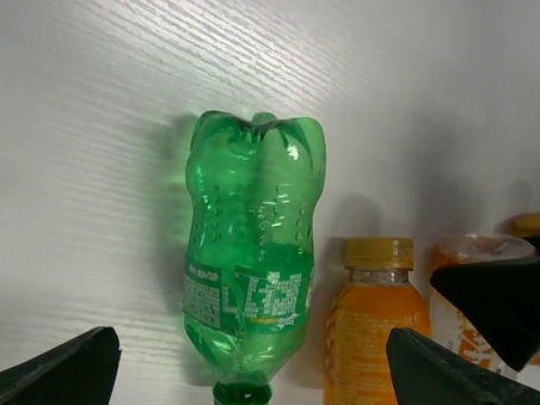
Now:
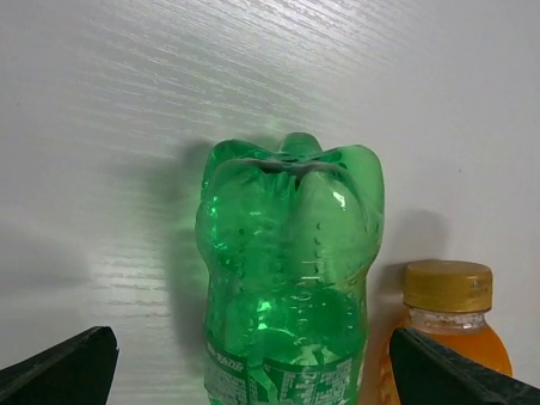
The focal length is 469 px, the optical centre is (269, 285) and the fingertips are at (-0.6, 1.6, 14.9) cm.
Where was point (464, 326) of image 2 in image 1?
[391, 281]
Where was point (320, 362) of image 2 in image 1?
[278, 273]
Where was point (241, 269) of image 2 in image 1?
[220, 200]
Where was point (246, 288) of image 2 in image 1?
[223, 214]
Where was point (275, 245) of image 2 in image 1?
[246, 183]
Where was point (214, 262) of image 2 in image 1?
[198, 195]
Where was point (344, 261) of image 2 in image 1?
[297, 197]
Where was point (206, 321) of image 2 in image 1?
[188, 250]
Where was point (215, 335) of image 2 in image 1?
[196, 255]
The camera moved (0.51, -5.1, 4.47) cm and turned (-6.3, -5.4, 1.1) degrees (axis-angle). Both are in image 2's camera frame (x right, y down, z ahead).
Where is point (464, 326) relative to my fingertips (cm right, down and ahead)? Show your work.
Same point in image 1: (391, 281)
Lens distortion: small
With the camera's turn undone = (391, 281) rotated by (6.3, 5.4, -1.1) degrees = (440, 225)
Disparity in y = 225 - 326 = -101 px
Pixels from centre = 225 - 285 = -60 px
Depth = (focal length * move down - pixels from centre * move ahead) / disparity = (469 * (-5.1) - (-60) * 4.47) / (-101) = (-2391.9 - (-268.2)) / (-101) = -2123.7 / (-101) = 21.0 cm
Right of the camera = (x - centre x) * depth / focal length = (464 - 269) * 21.0 / 469 = 8.7 cm
Down from the camera = (y - centre y) * depth / focal length = (326 - 285) * 21.0 / 469 = 1.8 cm
From the fingertips = (right, down, depth) - fingertips = (8.7, 1.8, 21.0) - (-0.6, 1.6, 14.9) = (9.3, 0.2, 6.1) cm
Between the fingers? no
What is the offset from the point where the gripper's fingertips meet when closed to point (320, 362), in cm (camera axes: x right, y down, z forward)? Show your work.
Same point in image 1: (278, 273)
Lens distortion: small
With the camera's turn undone = (278, 273) rotated by (6.3, 5.4, -1.1) degrees = (322, 220)
Disparity in y = 220 - 362 = -142 px
Pixels from centre = 220 - 285 = -65 px
Depth = (focal length * move down - pixels from centre * move ahead) / disparity = (469 * (-5.1) - (-65) * 4.47) / (-142) = (-2391.9 - (-290.55)) / (-142) = -2101.35 / (-142) = 14.8 cm
Right of the camera = (x - centre x) * depth / focal length = (320 - 269) * 14.8 / 469 = 1.6 cm
Down from the camera = (y - centre y) * depth / focal length = (362 - 285) * 14.8 / 469 = 2.4 cm
From the fingertips = (right, down, depth) - fingertips = (1.6, 2.4, 14.8) - (-0.6, 1.6, 14.9) = (2.2, 0.8, -0.1) cm
Between the fingers? maybe
